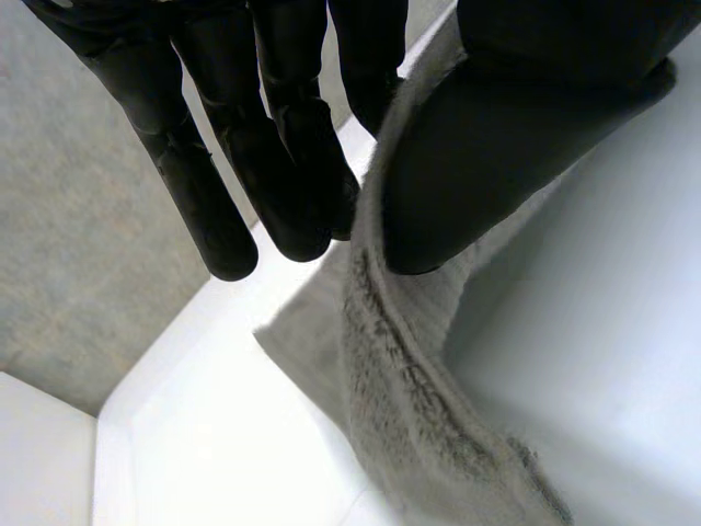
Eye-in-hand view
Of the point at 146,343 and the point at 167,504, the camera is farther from the point at 146,343.
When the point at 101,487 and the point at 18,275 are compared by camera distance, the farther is the point at 18,275.
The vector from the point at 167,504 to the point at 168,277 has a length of 15.3 inches.
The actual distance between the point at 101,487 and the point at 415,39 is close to 34.6 inches.
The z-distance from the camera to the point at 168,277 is 27.3 inches.
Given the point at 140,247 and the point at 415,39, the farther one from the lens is the point at 415,39.
